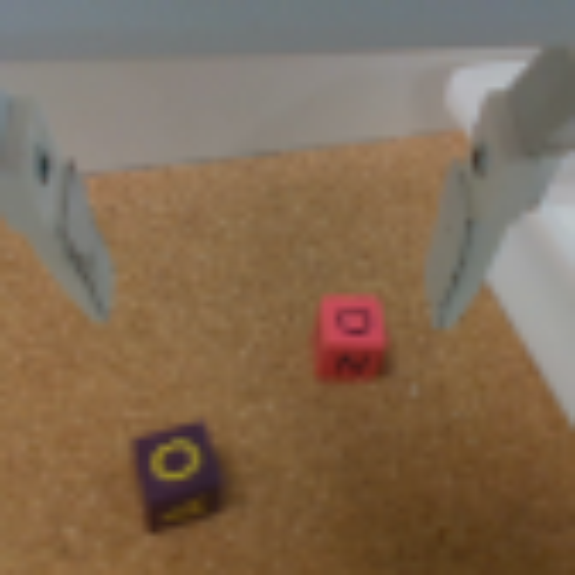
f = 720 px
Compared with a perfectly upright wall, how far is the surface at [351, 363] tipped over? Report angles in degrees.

4°

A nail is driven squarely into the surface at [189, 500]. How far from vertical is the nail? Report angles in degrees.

84°

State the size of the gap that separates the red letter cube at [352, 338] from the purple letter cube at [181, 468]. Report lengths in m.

0.081m

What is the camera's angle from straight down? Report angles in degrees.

39°

